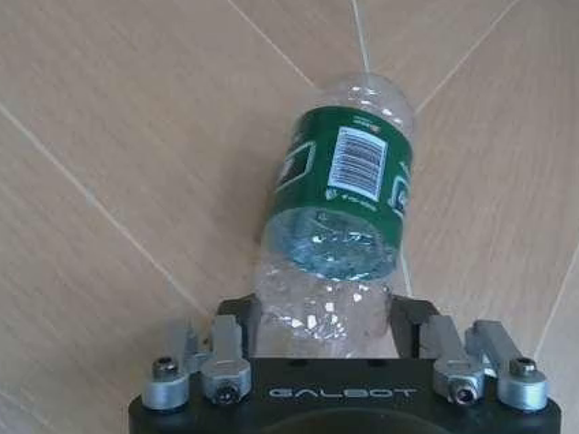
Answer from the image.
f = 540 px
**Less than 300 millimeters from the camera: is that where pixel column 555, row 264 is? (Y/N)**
N

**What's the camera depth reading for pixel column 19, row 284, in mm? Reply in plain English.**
Its depth is about 207 millimeters.

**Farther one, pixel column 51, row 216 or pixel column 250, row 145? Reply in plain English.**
The more distant is pixel column 250, row 145.

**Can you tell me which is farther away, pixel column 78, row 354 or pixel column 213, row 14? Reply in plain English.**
It would be pixel column 213, row 14.

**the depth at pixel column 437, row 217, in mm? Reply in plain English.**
The depth is 331 millimeters.

